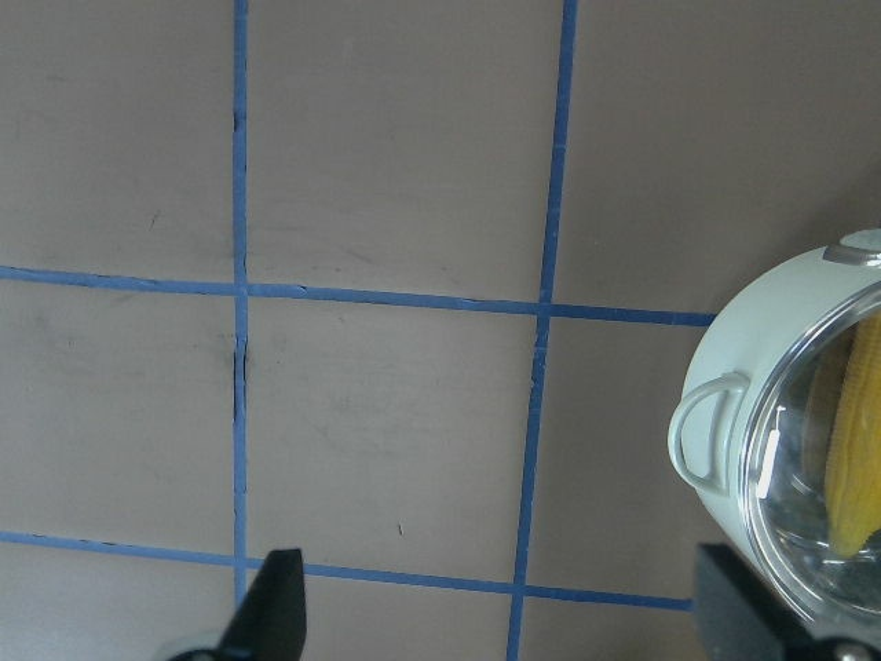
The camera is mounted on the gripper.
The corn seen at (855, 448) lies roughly 14.3in from the fingertips.
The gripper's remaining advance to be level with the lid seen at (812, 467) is 10.8in.
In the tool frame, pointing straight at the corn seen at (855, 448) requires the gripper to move down.
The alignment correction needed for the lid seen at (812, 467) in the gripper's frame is 9.6in right and 2.6in down.
